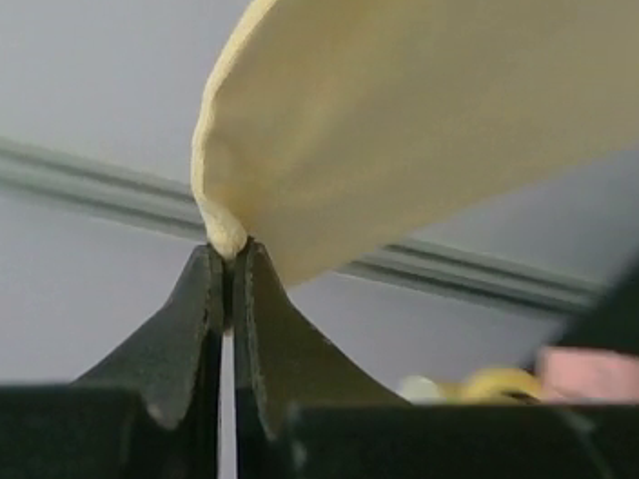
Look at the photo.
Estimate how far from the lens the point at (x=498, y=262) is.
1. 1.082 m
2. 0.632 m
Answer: 2
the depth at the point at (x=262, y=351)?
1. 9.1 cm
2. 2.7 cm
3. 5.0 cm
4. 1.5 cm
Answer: 1
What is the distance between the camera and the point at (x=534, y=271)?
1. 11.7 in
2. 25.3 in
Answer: 2
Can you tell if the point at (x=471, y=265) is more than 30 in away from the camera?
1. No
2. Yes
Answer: 1
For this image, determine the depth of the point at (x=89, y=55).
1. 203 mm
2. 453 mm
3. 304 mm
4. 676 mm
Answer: 2
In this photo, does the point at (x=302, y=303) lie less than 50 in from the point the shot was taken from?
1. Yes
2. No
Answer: 1
